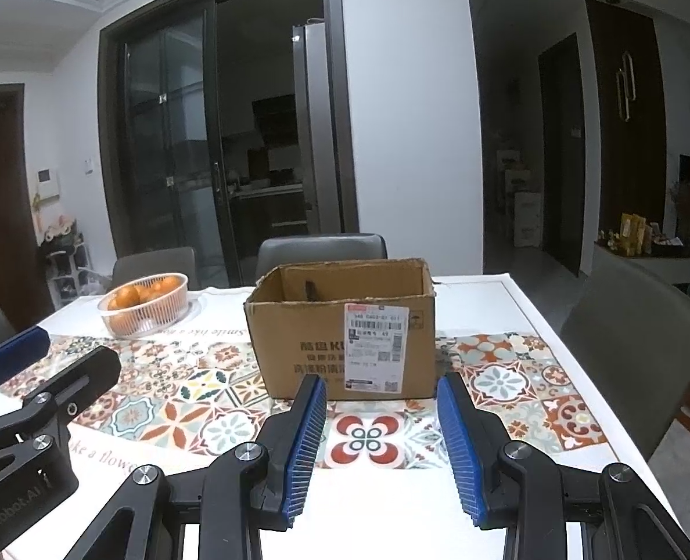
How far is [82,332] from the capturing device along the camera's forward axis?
763 mm

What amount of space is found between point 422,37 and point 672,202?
2.266m

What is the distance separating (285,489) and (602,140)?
9.016 feet

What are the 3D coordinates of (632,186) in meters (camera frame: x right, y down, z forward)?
(2.068, -0.711, 1.927)

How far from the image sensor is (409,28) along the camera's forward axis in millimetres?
1298

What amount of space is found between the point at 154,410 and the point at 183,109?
5.864 feet

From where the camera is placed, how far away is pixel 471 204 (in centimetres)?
154.4

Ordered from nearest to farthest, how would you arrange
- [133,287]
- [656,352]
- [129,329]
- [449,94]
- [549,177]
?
[656,352]
[129,329]
[133,287]
[449,94]
[549,177]

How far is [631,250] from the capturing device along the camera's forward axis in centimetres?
182.0

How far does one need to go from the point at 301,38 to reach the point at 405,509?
2.034 m

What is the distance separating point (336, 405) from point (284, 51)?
3833 mm

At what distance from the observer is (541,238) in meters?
3.322

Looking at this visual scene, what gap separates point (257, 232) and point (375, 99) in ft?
8.377

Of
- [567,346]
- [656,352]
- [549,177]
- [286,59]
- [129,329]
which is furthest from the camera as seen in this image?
[286,59]

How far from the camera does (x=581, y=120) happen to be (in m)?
2.179

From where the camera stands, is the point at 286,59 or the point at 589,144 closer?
the point at 589,144

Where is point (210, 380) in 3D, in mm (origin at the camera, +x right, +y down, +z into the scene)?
(-219, 160, 533)

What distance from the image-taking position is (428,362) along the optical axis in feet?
1.375

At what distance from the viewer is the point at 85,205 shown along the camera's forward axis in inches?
73.13

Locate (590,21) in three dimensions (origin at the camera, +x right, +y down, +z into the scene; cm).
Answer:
(167.2, -188.3, 158.6)

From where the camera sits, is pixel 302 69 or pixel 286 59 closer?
pixel 302 69

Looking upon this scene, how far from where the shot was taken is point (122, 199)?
1912 mm
